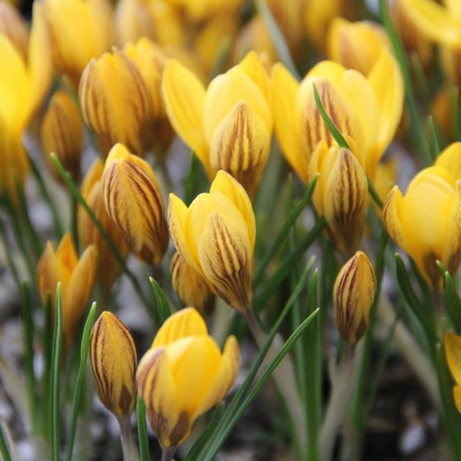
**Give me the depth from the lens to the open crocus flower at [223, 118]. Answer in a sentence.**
The camera sees the open crocus flower at [223, 118] at a depth of 26.4 centimeters.

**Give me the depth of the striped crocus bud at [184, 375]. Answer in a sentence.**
The camera sees the striped crocus bud at [184, 375] at a depth of 22.6 centimeters.

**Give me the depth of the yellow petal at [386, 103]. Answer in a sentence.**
The camera sees the yellow petal at [386, 103] at a depth of 28.6 centimeters.

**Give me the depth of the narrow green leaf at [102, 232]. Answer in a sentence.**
The camera sees the narrow green leaf at [102, 232] at a depth of 27.7 centimeters.

